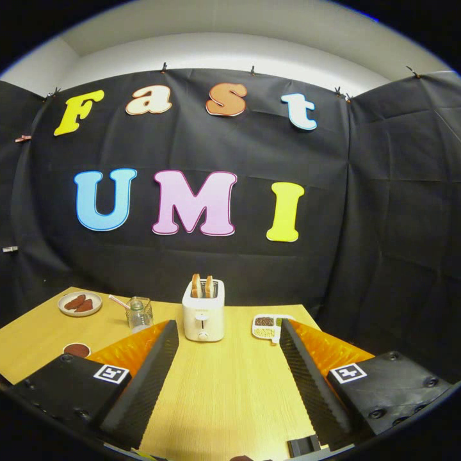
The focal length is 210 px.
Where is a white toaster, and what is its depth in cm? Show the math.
Pixel: (202, 309)
Edge pixels: (182, 310), (223, 310)
Apparent size = 223 - 182 = 41 px
Physical size ≈ 11.5 cm
Depth = focal length · physical size / apparent size = 210 · 11.5 / 41 = 58.9 cm
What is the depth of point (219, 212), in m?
0.87
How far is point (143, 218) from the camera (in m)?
0.83
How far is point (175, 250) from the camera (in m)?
0.87
